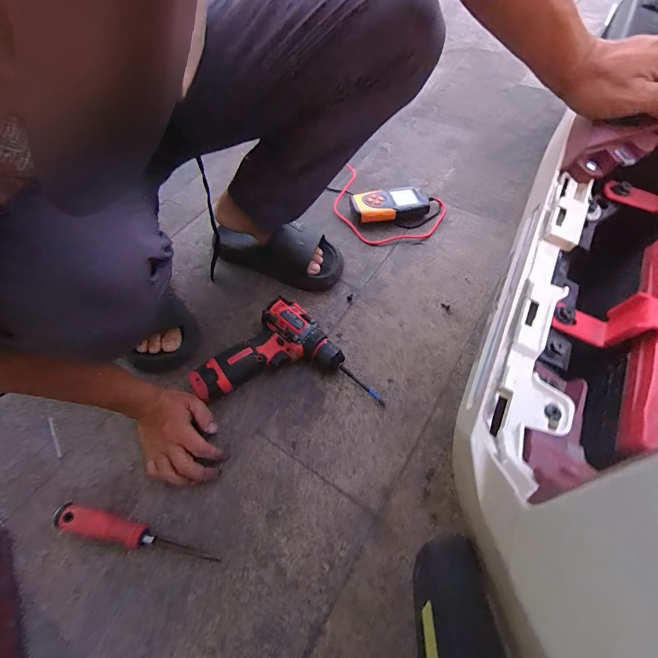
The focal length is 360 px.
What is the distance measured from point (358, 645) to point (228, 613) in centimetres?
14.5

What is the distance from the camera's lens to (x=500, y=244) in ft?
2.260

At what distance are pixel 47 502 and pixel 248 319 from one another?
14.30 inches

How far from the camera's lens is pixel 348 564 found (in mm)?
428

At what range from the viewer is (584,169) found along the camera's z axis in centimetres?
31.8

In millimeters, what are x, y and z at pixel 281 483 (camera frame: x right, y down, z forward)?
(-62, 204, 477)

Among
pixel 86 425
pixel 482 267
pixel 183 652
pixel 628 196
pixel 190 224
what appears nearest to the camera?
pixel 628 196

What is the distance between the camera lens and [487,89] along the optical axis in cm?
96.1

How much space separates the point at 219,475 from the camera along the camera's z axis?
1.557 feet

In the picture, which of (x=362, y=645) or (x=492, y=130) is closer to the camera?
(x=362, y=645)

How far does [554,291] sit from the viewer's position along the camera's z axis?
264 mm

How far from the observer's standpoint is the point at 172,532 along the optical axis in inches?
17.21

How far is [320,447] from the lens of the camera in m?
0.501

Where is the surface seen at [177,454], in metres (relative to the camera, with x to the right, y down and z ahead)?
(-0.193, 0.160, 0.461)

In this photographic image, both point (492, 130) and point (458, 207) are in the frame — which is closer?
point (458, 207)

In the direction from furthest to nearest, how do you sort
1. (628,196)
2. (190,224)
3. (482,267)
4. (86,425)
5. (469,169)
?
(469,169)
(190,224)
(482,267)
(86,425)
(628,196)

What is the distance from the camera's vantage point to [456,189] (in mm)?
777

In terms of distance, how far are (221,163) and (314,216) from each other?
0.898ft

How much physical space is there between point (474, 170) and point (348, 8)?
543 millimetres

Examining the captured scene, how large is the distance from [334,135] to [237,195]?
0.198 metres

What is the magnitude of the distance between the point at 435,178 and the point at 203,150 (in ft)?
1.653

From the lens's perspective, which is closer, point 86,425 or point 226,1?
point 226,1

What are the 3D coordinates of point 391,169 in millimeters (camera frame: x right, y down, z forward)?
(141, -360, 814)
